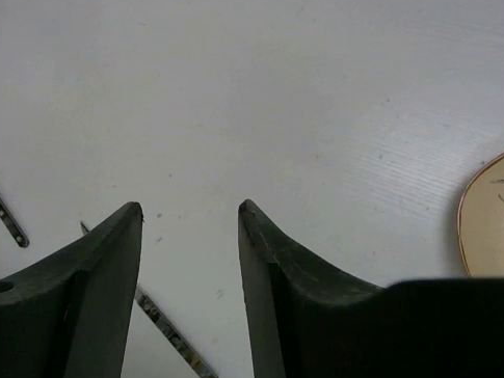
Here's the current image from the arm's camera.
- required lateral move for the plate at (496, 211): right
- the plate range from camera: 35 centimetres
